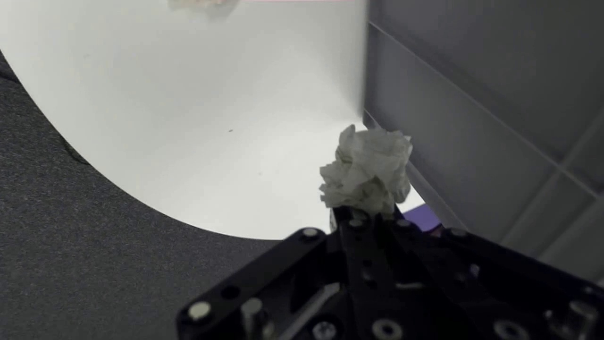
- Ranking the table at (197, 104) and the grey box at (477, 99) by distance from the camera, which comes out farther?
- the table
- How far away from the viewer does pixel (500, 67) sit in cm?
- 30.3 cm
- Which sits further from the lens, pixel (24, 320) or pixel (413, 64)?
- pixel (24, 320)
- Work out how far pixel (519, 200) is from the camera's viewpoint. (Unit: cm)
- 32.6 cm
